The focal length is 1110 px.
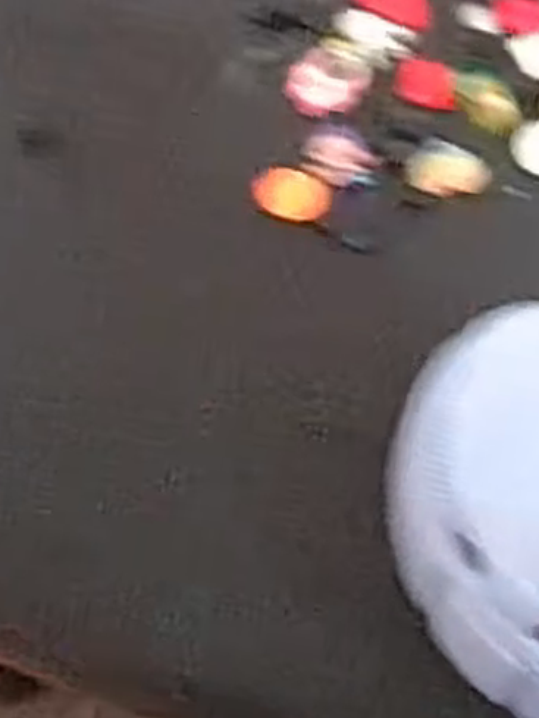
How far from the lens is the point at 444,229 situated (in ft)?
1.477

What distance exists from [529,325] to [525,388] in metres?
0.022

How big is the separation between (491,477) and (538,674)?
6.0 centimetres

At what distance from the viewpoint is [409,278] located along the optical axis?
0.452 meters

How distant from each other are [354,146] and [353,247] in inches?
1.62

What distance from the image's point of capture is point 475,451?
0.326m

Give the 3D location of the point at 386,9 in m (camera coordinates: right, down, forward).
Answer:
(0.050, -0.147, 0.493)

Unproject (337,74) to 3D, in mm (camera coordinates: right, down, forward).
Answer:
(28, -117, 476)

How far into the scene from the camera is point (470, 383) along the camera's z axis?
33.5cm

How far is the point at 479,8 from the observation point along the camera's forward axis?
49.2 cm

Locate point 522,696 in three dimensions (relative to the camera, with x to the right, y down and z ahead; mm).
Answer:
(77, 102, 327)

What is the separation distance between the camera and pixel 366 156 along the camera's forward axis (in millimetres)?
459

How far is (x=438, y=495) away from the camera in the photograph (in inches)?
13.02

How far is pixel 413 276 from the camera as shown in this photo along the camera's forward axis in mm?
452

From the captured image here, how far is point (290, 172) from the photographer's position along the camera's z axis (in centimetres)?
45.5
